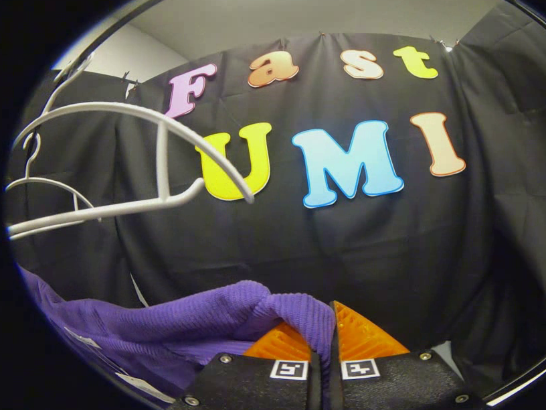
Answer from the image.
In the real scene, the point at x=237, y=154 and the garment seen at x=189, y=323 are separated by 78 centimeters, point to point.
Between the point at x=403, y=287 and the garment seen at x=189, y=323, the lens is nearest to the garment seen at x=189, y=323.
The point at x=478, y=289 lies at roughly 58 centimeters from the camera.
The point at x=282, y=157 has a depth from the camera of 77 centimeters.
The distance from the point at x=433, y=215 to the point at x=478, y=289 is 56 centimeters.
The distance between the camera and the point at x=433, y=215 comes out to 61 centimeters.
